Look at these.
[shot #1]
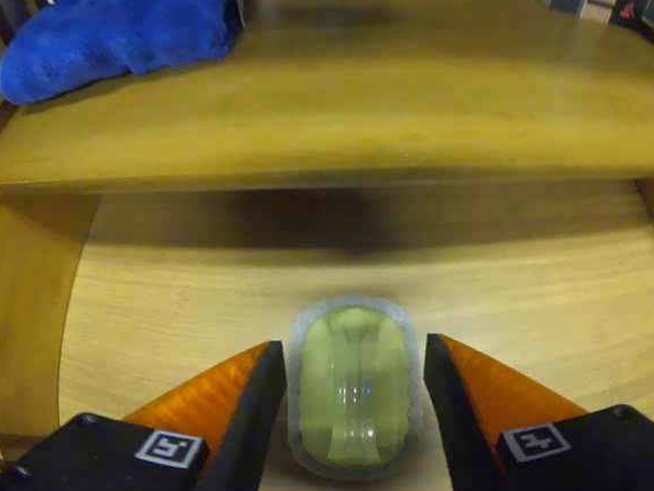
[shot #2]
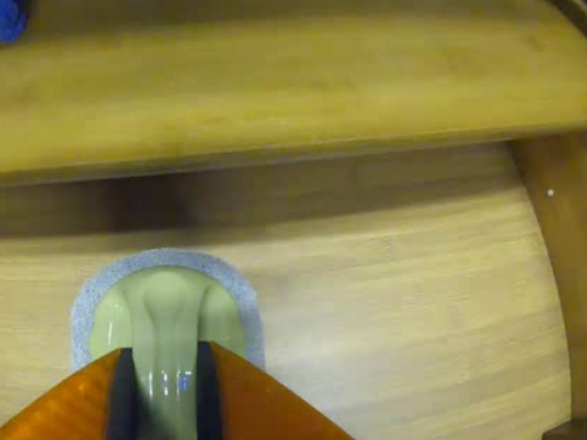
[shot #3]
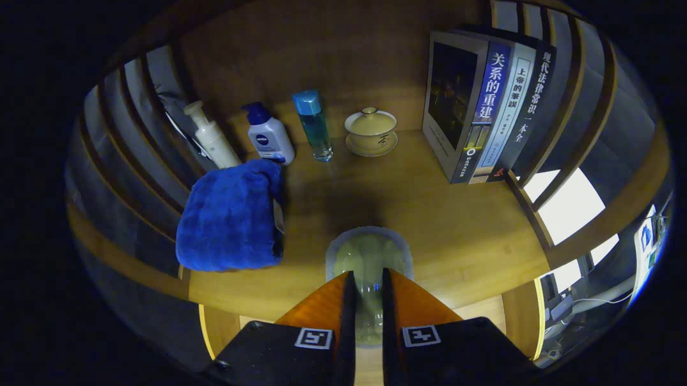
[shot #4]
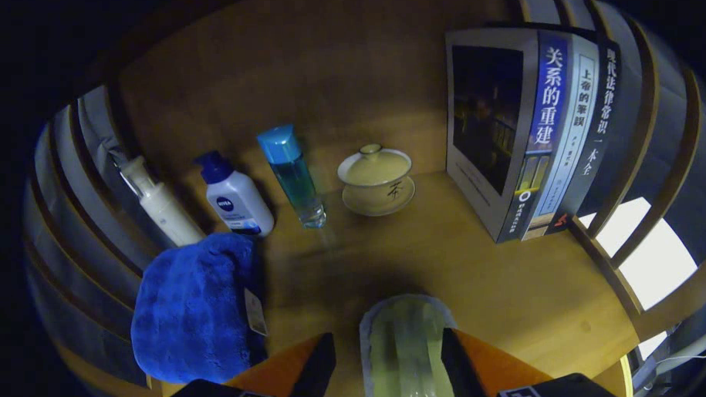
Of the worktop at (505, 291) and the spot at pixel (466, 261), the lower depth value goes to the worktop at (505, 291).
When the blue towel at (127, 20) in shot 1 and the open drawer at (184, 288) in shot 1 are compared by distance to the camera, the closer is the blue towel.
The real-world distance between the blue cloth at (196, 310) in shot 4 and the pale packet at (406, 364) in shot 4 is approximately 184 mm.
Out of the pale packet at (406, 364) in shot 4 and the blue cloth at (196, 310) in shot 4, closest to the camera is the pale packet.
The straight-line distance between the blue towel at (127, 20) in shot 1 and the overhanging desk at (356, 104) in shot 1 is 139 mm.
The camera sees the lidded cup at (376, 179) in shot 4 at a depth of 266 mm.
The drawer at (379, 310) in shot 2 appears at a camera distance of 291 mm.
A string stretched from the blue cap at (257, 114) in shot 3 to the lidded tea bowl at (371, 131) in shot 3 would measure 183 mm.
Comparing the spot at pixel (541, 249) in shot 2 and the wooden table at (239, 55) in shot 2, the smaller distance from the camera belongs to the wooden table at (239, 55) in shot 2.
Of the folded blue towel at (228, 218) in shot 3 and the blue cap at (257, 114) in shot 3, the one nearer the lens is the folded blue towel.
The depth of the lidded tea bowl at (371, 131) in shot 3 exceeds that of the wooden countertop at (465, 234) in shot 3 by 66 mm.
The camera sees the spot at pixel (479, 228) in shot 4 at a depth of 260 mm.
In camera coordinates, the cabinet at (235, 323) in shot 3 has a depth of 287 mm.
